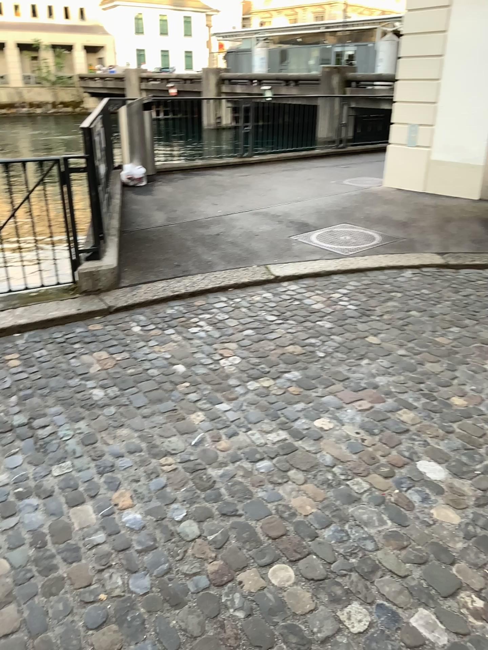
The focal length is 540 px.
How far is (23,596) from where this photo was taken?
172 centimetres

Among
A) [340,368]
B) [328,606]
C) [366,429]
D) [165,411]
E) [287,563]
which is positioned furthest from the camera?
[340,368]

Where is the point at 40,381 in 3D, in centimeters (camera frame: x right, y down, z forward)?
(-115, 33, 306)

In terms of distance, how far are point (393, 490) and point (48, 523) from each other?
1.32m

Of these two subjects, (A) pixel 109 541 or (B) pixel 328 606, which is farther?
(A) pixel 109 541

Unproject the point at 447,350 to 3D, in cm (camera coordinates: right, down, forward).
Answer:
(122, 16, 327)

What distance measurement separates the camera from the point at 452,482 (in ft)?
7.06

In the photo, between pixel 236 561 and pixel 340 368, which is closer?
pixel 236 561

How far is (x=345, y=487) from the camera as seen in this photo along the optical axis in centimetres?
215

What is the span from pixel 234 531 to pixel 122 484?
1.76ft

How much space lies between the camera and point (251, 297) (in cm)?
427

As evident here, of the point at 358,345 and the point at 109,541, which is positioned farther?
the point at 358,345

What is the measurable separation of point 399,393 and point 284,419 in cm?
64

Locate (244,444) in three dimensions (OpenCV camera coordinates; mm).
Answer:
(-5, 545, 2439)

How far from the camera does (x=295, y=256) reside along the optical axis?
4980mm

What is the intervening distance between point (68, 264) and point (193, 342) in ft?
5.17

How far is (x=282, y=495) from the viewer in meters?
2.12

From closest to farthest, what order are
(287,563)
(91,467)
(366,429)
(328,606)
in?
(328,606), (287,563), (91,467), (366,429)

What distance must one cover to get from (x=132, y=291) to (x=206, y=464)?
226cm

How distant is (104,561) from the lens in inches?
72.3

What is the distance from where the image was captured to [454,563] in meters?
1.78

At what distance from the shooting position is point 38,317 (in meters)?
3.89

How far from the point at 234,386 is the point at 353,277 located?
2102 mm
